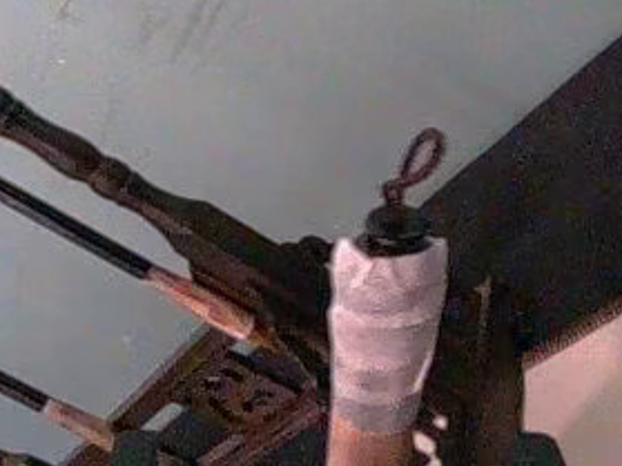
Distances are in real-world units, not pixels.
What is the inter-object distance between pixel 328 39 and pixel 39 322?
0.387 meters

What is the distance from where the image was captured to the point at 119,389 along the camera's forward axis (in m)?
0.751

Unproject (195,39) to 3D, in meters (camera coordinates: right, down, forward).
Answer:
(-0.060, -0.100, 0.448)

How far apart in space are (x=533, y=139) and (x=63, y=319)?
42.2cm

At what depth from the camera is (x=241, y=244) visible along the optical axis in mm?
278

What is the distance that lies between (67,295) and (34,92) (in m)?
0.205

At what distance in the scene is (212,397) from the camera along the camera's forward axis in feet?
1.157

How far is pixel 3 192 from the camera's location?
0.268 m

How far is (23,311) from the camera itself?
0.692m

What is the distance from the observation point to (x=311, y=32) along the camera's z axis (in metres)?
0.430

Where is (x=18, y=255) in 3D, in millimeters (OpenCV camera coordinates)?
(-212, 16, 634)

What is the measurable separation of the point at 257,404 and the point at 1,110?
15.5 cm

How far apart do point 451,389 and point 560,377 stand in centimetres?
3.7

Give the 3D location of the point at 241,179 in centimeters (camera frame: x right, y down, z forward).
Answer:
(-4.1, -3.2, 52.1)

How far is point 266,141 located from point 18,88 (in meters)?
0.148

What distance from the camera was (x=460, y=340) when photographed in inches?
12.33

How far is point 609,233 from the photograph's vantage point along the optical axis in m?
0.318

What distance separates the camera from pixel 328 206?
522 mm
